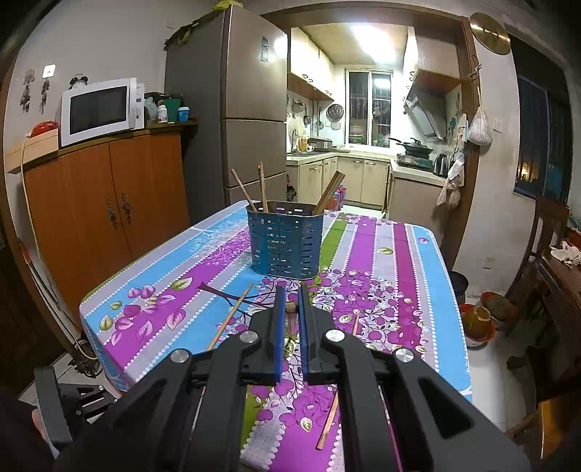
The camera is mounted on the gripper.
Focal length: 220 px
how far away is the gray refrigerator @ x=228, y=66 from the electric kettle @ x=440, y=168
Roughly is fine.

182 cm or so.

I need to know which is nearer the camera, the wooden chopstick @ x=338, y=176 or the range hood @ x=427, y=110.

Closer: the wooden chopstick

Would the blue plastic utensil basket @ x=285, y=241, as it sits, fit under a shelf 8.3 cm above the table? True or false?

false

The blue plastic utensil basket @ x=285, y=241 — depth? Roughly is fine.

42 cm, roughly.

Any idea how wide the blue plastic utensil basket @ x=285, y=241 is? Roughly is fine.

I'd estimate 14 cm.

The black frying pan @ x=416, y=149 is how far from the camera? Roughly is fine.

I'd say 187 cm.

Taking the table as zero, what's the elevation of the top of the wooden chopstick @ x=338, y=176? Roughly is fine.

It reaches 20 cm.

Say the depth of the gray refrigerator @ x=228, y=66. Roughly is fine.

Maybe 79 cm.

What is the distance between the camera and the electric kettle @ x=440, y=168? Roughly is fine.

The electric kettle @ x=440, y=168 sits about 159 cm away.

